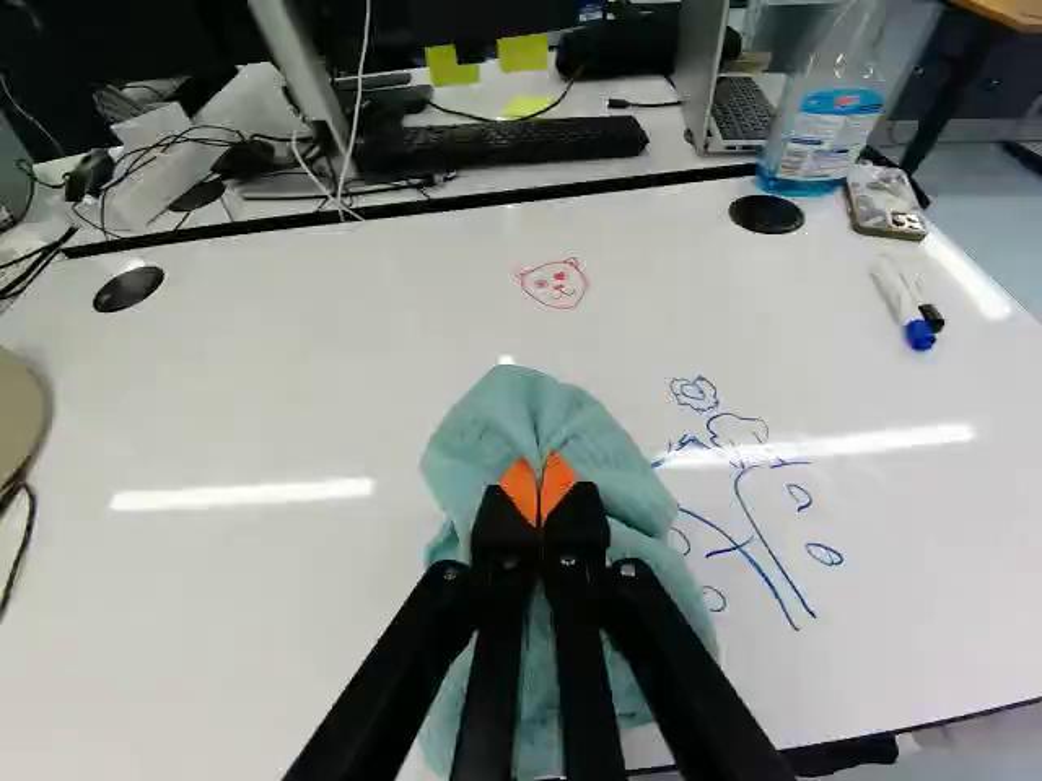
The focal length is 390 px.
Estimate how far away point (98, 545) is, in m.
0.295
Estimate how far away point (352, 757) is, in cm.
7.8
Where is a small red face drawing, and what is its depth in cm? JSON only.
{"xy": [554, 282], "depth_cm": 44.7}
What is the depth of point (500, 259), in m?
0.477
